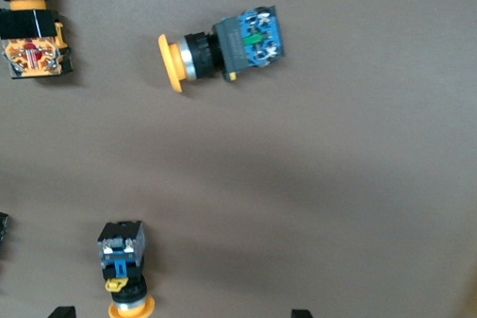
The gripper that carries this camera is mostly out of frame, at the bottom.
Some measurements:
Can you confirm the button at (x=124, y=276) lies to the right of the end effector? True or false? False
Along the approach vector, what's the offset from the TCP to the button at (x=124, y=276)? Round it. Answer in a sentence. Moving straight along its axis, the tool tip reaches the level of the button at (x=124, y=276) after 12 cm.
